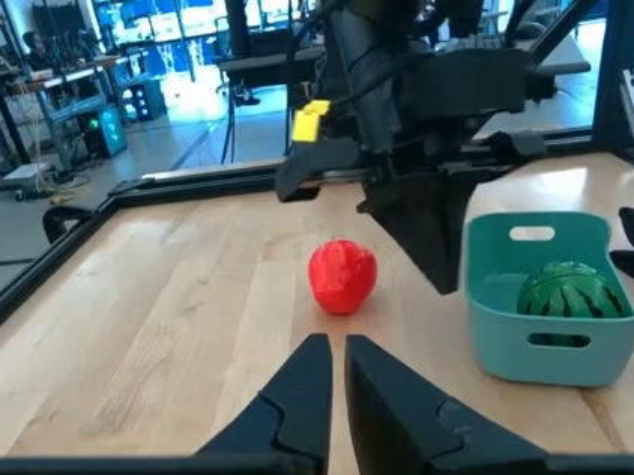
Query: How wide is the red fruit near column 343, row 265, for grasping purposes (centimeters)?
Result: roughly 5.7 cm
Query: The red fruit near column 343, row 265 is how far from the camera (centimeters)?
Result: roughly 40.7 cm
